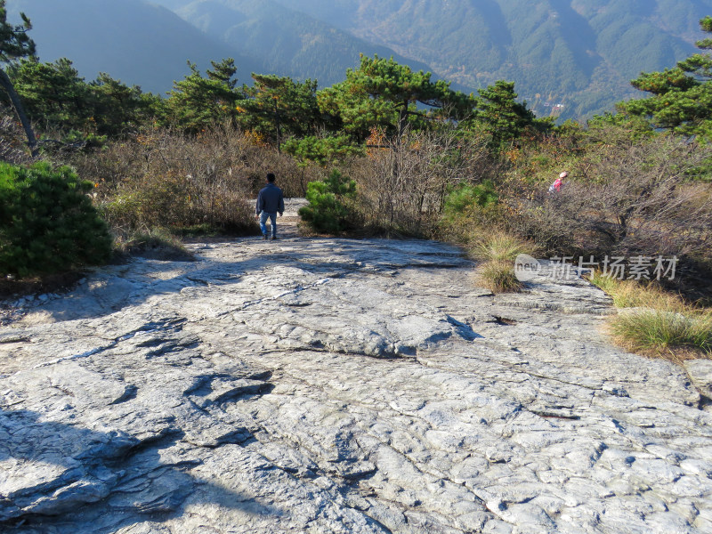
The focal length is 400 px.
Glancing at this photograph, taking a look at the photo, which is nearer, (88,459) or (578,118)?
(88,459)

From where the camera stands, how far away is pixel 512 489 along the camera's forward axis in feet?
8.07

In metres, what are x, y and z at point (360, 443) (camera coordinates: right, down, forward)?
(0.03, 1.27, 2.85)

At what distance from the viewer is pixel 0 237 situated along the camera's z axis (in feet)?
17.9

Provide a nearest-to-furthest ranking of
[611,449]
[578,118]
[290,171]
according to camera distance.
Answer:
1. [611,449]
2. [290,171]
3. [578,118]

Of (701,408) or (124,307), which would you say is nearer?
(701,408)

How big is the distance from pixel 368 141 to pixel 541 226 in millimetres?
8159

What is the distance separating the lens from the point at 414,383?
11.9ft

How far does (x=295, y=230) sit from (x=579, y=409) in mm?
9416

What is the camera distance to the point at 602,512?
2.28 metres

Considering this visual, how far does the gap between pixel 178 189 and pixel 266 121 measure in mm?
15064

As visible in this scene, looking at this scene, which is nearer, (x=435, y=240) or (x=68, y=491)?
(x=68, y=491)

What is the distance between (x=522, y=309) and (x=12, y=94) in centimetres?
1633

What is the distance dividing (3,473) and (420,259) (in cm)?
668

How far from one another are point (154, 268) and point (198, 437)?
452cm

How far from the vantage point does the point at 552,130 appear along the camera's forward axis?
20.6 metres

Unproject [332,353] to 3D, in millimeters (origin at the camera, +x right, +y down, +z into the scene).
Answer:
(-248, 913, 4176)

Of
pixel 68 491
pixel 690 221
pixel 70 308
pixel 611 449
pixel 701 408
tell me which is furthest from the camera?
pixel 690 221

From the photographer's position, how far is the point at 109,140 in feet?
64.6

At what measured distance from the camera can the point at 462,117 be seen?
17938 millimetres

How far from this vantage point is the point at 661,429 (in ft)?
10.3

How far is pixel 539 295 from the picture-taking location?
6227mm

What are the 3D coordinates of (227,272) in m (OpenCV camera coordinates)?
(-2.11, 0.09, 6.50)
